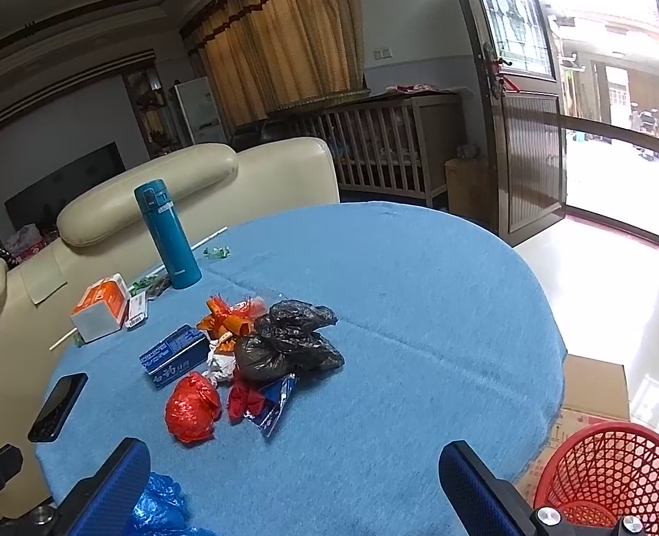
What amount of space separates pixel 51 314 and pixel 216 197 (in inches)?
21.40

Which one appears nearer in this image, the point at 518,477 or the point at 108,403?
the point at 518,477

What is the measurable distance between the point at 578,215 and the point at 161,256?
2.611m

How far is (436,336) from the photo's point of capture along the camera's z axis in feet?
1.285

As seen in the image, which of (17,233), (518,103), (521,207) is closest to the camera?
(518,103)

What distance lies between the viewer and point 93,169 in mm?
3543

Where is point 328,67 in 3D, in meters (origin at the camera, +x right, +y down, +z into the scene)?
(0.046, -1.894, 2.887)

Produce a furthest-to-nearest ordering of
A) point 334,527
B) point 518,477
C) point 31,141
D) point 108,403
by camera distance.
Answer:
point 31,141 → point 108,403 → point 518,477 → point 334,527

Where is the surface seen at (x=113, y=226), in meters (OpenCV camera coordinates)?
(-0.518, -0.125, 0.732)

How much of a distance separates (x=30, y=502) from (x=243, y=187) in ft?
4.164

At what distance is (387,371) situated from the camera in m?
0.356

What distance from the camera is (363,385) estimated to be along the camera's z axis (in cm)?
34.5

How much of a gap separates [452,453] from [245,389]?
281mm

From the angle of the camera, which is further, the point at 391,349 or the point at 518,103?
the point at 518,103

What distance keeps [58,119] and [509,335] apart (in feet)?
16.318

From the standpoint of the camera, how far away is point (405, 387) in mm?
332

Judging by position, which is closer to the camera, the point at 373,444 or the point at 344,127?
the point at 373,444

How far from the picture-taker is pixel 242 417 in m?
0.331

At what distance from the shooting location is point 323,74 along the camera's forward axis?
2.965 meters

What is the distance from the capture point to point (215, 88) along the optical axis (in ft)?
13.391

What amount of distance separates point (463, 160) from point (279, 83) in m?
2.255

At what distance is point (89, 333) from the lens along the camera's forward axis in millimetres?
537

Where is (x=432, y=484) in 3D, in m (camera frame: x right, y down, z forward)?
(0.088, 0.166, 0.231)
